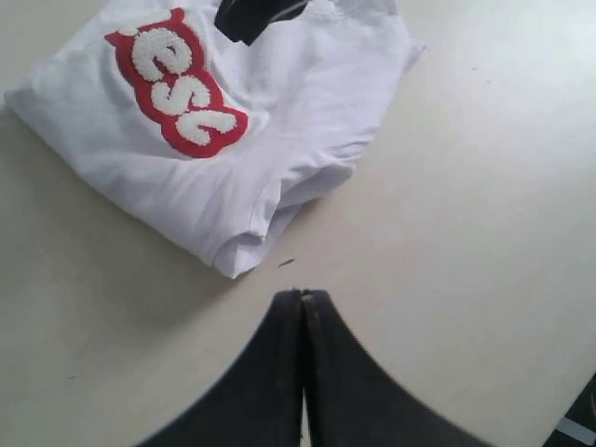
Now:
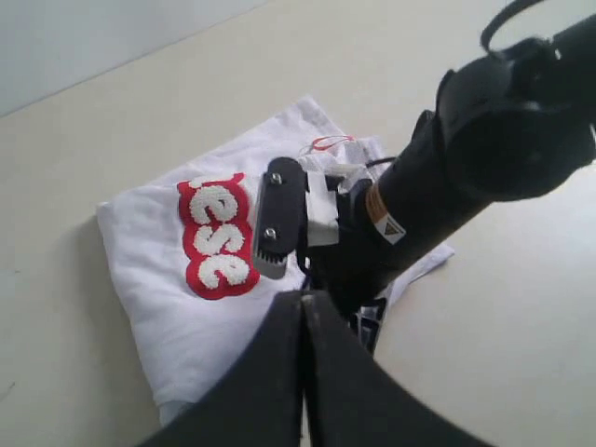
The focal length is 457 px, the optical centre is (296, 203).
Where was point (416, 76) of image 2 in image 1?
out of view
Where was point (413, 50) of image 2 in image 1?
out of view
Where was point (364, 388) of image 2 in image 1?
on the gripper
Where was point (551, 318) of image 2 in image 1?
[523, 238]
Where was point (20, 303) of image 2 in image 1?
out of view
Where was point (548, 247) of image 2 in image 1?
[528, 158]
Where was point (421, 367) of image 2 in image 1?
[379, 292]
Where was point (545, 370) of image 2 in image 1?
[511, 294]
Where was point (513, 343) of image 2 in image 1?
[480, 265]
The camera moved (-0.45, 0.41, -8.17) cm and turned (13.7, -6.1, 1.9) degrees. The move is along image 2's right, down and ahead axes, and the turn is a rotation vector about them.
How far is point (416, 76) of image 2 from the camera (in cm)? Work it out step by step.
Match in image 1: out of view, so can't triangulate
Depth by eye ≈ 63.9 cm
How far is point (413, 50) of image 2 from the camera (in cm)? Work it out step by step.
Match in image 1: out of view, so can't triangulate
Depth by eye ≈ 67.6 cm
